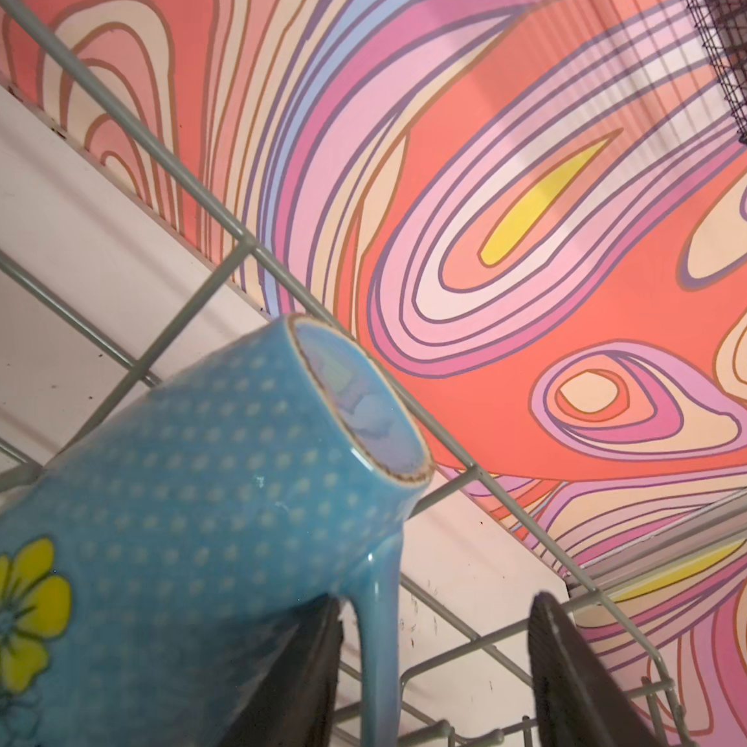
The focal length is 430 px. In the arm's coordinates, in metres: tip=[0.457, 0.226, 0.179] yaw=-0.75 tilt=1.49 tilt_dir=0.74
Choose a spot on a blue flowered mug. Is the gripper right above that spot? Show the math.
Blue flowered mug: pixel (182, 507)
Spot straight below the gripper: (406, 626)
Gap right in the picture ~ -0.052 m
Gap up in the picture ~ 0.004 m
Picture right, in the arm's axes = (cos(yaw), sin(yaw)) = (cos(-0.75), sin(-0.75)) = (0.732, -0.682)
Picture up, in the arm's axes = (-sin(yaw), cos(yaw)) = (0.682, 0.732)
Move = gap right * picture right + gap up * picture up = -0.052 * (0.732, -0.682) + 0.004 * (0.682, 0.732) = (-0.035, 0.038) m
Target = tip + move = (0.457, 0.226) + (-0.035, 0.038) = (0.422, 0.264) m
Length of the move = sqrt((-0.035)**2 + 0.038**2) = 0.052 m
Lined up (within 0.02 m)? 0.052 >= 0.02, so no
